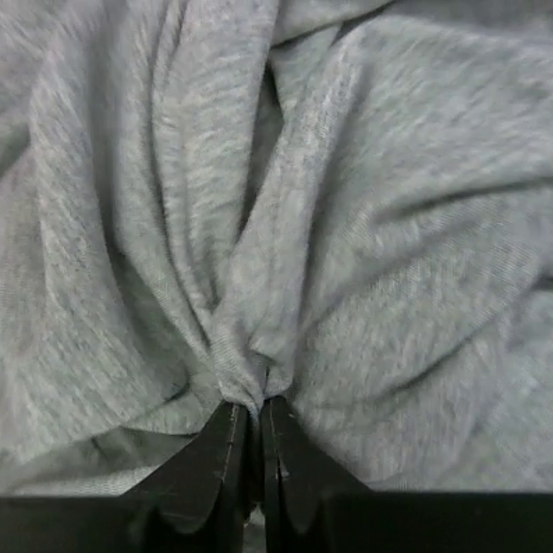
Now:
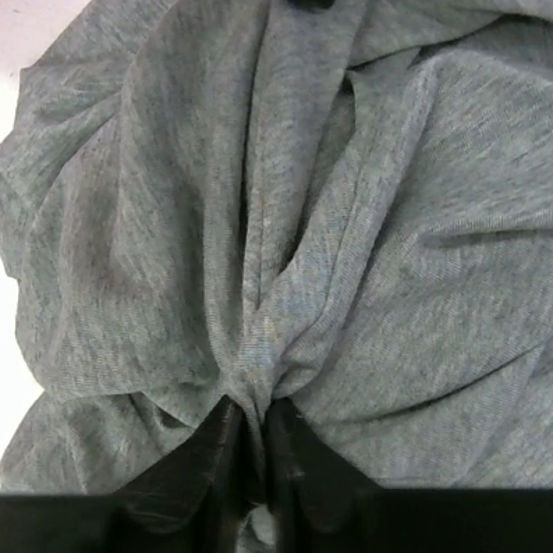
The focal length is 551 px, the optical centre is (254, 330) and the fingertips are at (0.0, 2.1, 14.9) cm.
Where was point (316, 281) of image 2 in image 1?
[256, 276]
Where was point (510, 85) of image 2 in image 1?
[436, 45]
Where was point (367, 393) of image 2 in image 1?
[338, 370]
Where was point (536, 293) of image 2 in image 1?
[498, 252]
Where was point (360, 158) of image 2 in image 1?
[286, 142]
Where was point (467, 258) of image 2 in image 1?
[424, 226]
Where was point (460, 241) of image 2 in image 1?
[413, 211]
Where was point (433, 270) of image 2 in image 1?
[391, 246]
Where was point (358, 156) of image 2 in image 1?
[284, 141]
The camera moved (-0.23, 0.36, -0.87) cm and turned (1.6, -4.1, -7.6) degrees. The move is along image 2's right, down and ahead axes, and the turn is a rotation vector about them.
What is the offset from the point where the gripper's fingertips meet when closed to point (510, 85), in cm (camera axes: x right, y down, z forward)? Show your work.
Same point in image 1: (436, 45)
Lens distortion: small
Without the rotation = (436, 45) rotated by (-1.6, 4.1, 7.6) degrees = (514, 86)
Disparity in x = 514 − 510 = 4 px, too small to triangulate
Depth ≈ 13.8 cm
Right of the camera = (x − centre x) × depth / focal length = (510 − 254) × 13.8 / 551 = 6.4 cm
Down from the camera = (y − centre y) × depth / focal length = (85 − 330) × 13.8 / 551 = -6.1 cm
Offset = (right, down, depth) − fingertips = (6.4, -6.1, 13.8) − (0.0, 2.1, 14.9) = (6.4, -8.2, -1.1) cm
If I closed now, would that point be between the fingertips? no
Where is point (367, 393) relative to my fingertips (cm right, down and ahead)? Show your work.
Same point in image 1: (338, 370)
Lens distortion: small
Without the rotation = (338, 370) rotated by (-1.6, 4.1, 7.6) degrees = (372, 400)
Disparity in y = 400 − 393 = 7 px, too small to triangulate
Depth ≈ 13.9 cm
Right of the camera = (x − centre x) × depth / focal length = (367 − 254) × 13.9 / 551 = 2.9 cm
Down from the camera = (y − centre y) × depth / focal length = (393 − 330) × 13.9 / 551 = 1.6 cm
Offset = (right, down, depth) − fingertips = (2.9, 1.6, 13.9) − (0.0, 2.1, 14.9) = (2.9, -0.5, -1.0) cm
If I closed now, would that point be between the fingertips? maybe
